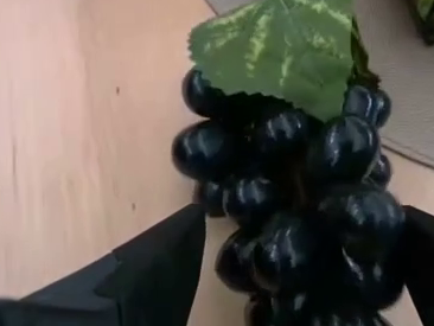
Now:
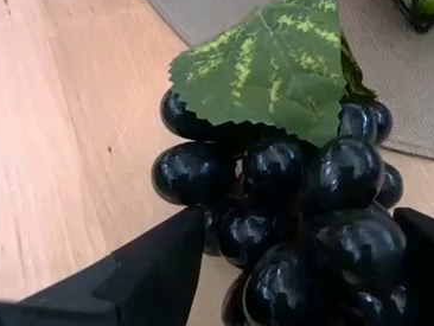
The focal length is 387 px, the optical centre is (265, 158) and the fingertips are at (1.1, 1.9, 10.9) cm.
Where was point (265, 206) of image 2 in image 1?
[268, 171]
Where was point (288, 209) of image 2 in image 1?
[291, 176]
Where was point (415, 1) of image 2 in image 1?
[431, 14]
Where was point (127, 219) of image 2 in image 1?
[125, 161]
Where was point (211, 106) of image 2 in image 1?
[226, 76]
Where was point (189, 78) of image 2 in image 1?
[206, 49]
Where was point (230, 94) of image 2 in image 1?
[244, 66]
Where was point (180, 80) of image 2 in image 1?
[198, 50]
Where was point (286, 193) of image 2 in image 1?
[289, 162]
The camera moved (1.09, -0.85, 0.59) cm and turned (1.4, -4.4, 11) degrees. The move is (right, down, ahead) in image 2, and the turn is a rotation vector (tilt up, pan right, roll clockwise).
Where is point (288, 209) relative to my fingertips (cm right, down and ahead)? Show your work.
In image 1: (291, 176)
Lens distortion: small
With the camera's turn undone = (291, 176) rotated by (-1.4, 4.4, -11) degrees = (325, 177)
Disparity in x = 325 − 288 = 37 px
Pixels from centre = 325 − 265 = 60 px
Depth = (focal length × move right − pixels from centre × move ahead) / disparity = (387 × 1.09 − 60 × 0.59) / 37 = (421.83 − 35.4) / 37 = 386.43 / 37 = 10.4 cm
Right of the camera = (x − centre x) × depth / focal length = (288 − 265) × 10.4 / 387 = 0.6 cm
Down from the camera = (y − centre y) × depth / focal length = (209 − 158) × 10.4 / 387 = 1.4 cm
Offset = (right, down, depth) − fingertips = (0.6, 1.4, 10.4) − (1.1, 1.9, 10.9) = (-0.5, -0.5, -0.5) cm
Between the fingers? yes
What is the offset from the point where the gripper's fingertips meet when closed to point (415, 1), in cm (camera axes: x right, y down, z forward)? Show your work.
In image 1: (431, 14)
Lens distortion: small
With the camera's turn undone = (431, 14) rotated by (-1.4, 4.4, -11) degrees = (434, -13)
Disparity in x = 434 − 415 = 19 px
Pixels from centre = 434 − 265 = 169 px
Depth = (focal length × move right − pixels from centre × move ahead) / disparity = (387 × 1.09 − 169 × 0.59) / 19 = (421.83 − 99.71) / 19 = 322.12 / 19 = 17.0 cm
Right of the camera = (x − centre x) × depth / focal length = (415 − 265) × 17.0 / 387 = 6.6 cm
Down from the camera = (y − centre y) × depth / focal length = (1 − 158) × 17.0 / 387 = -6.9 cm
Offset = (right, down, depth) − fingertips = (6.6, -6.9, 17.0) − (1.1, 1.9, 10.9) = (5.5, -8.8, 6.1) cm
Between the fingers? no
